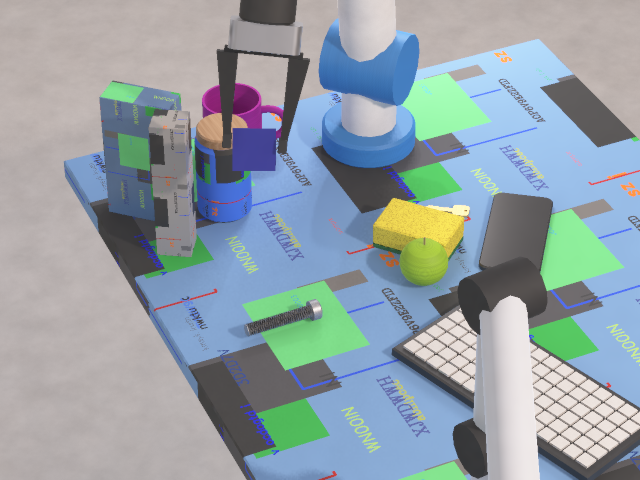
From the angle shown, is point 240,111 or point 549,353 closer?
point 549,353

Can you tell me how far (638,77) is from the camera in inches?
173.43

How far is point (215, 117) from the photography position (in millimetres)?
2584

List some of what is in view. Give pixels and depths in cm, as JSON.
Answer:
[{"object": "bolt", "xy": [285, 318], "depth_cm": 244.8}, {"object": "sponge", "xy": [416, 225], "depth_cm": 256.0}]

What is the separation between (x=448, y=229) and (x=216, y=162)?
30.2 cm

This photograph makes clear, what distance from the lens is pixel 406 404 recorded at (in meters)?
2.353

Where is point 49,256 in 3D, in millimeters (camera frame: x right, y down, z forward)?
(-519, 32, 3928)

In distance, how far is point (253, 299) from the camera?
2.504 metres

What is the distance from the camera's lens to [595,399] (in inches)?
91.86

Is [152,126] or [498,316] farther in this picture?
[152,126]

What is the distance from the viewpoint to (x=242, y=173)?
2.583m

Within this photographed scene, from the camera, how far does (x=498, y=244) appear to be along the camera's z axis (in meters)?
2.574

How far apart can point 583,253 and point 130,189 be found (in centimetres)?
58.0

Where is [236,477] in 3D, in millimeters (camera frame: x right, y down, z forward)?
(-141, 401, 3453)

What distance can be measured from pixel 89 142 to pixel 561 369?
6.662 feet

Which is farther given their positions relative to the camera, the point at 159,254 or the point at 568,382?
the point at 159,254

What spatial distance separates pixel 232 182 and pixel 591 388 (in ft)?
1.772

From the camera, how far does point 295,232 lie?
2.609m
